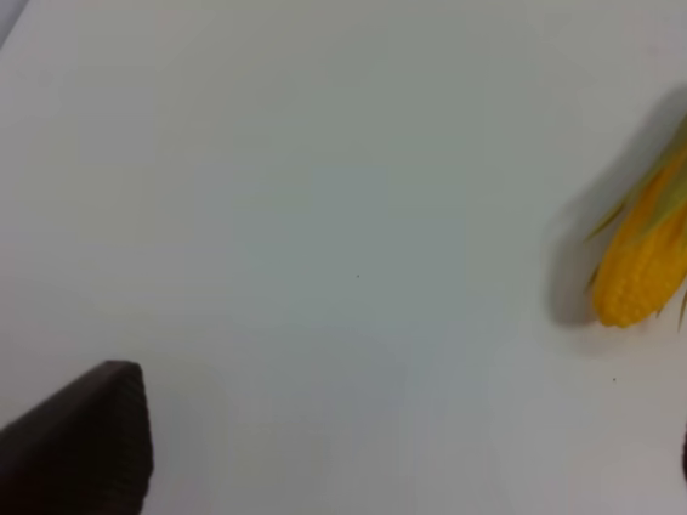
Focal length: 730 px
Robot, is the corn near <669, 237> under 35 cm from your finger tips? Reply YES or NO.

YES

